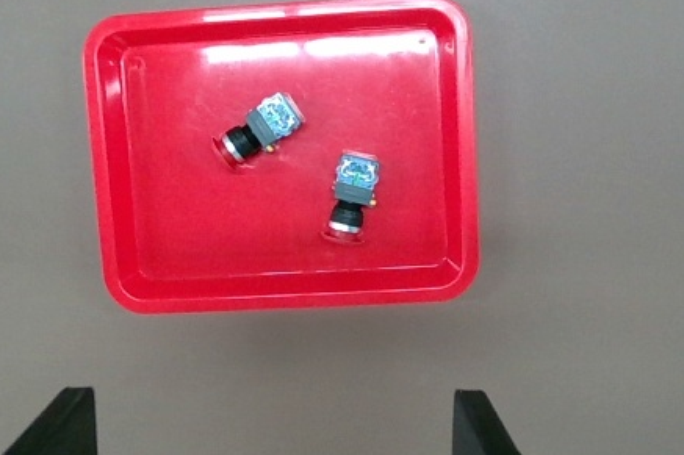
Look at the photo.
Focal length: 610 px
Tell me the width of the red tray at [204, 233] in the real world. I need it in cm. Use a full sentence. The red tray at [204, 233] has a width of 33.0 centimetres.
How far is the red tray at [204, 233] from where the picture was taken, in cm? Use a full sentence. The scene depth at the red tray at [204, 233] is 56.2 centimetres.
